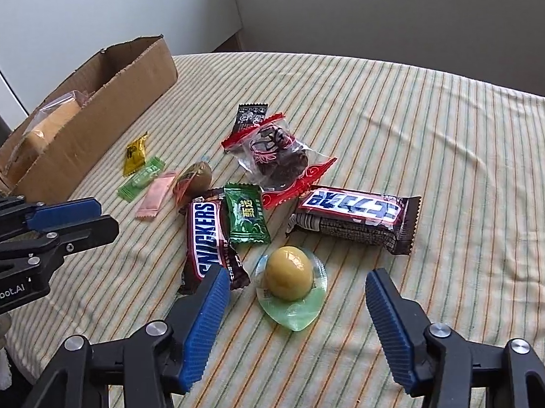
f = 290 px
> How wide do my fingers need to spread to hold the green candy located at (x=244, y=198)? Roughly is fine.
1 inch.
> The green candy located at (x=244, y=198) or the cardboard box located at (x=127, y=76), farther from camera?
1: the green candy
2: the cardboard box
2
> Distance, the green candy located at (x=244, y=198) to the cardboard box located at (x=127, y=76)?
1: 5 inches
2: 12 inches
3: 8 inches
3
